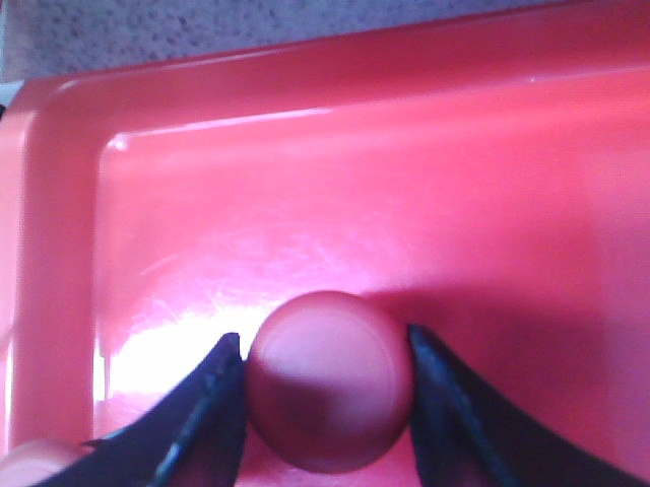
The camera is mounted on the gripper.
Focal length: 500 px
The range from the camera to the red button at 327,380 is 4 inches.
The depth of the red tray at 355,194 is 7 inches.
The depth of pixel 90,159 exceeds that of pixel 189,396 by 5 inches.
